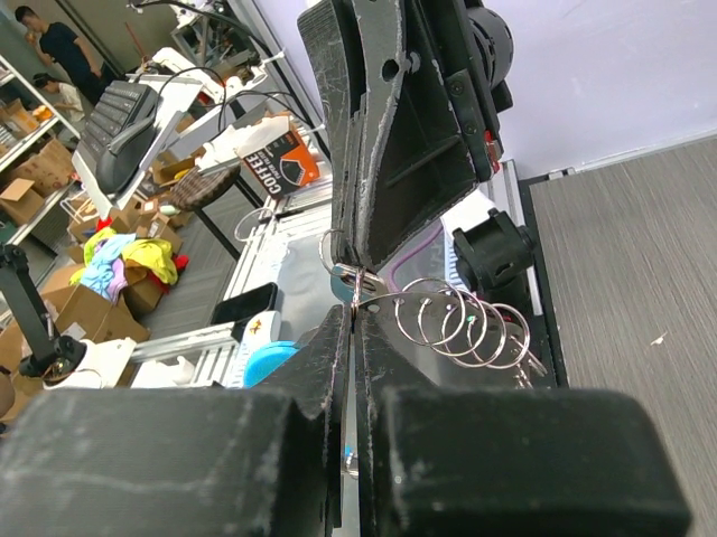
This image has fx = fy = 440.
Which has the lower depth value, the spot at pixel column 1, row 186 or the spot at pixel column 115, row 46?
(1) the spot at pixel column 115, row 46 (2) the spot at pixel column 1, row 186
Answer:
2
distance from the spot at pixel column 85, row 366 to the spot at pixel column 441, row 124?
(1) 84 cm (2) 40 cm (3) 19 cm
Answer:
1
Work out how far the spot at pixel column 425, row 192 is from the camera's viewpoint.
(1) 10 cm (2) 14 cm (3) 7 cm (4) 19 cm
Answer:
4
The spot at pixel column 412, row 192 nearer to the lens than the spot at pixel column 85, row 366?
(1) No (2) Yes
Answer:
2
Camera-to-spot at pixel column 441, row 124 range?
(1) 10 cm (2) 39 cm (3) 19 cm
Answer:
3
